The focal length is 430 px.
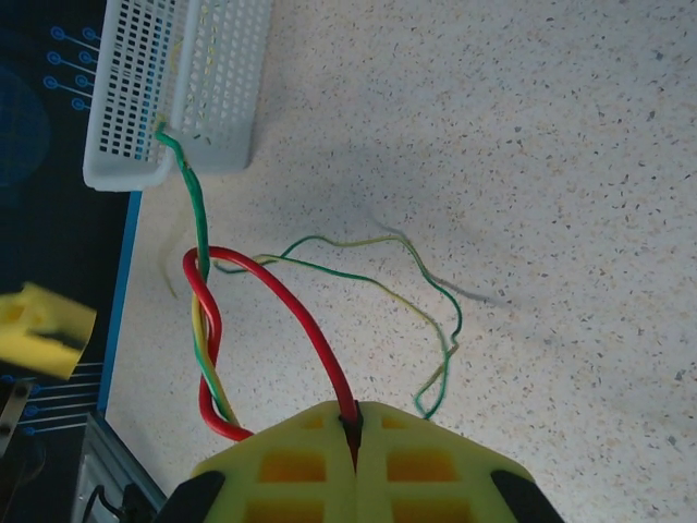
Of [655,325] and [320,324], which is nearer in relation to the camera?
[655,325]

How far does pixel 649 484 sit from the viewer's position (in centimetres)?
21.0

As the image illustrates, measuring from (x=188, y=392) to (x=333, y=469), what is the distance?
510 mm

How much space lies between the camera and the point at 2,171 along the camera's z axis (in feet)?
2.01

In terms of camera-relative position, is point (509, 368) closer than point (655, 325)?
No

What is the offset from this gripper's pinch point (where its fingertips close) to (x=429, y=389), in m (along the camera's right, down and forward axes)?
(0.054, 0.052, 0.204)

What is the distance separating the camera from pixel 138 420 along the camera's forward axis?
0.61 meters

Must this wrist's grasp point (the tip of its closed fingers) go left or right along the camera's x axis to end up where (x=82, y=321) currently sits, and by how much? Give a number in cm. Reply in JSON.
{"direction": "left", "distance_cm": 12.1}

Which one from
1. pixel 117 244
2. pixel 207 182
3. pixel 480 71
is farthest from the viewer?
pixel 117 244

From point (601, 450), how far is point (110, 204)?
2.504ft

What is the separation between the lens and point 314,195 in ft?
1.31

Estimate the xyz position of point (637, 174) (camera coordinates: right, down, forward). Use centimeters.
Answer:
(15.4, -4.9, 22.6)

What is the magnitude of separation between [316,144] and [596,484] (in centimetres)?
33.5

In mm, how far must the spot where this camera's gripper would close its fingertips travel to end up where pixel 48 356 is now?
159

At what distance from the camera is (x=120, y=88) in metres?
0.56

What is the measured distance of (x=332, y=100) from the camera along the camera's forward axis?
395 mm

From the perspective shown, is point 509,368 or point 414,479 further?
point 509,368

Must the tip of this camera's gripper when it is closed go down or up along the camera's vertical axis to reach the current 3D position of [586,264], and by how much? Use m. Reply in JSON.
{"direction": "up", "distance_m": 0.036}

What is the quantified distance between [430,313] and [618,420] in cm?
12.6

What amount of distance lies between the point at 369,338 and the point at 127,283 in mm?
507

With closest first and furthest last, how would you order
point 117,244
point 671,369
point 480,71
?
1. point 671,369
2. point 480,71
3. point 117,244

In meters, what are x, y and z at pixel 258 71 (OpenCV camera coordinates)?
(-0.101, -0.214, 0.467)

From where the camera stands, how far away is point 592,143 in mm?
242

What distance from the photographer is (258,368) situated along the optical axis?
430mm

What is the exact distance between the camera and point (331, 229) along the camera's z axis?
1.245ft

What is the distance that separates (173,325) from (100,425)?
0.972 ft

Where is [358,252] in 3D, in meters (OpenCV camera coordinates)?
(0.007, -0.011, 0.355)
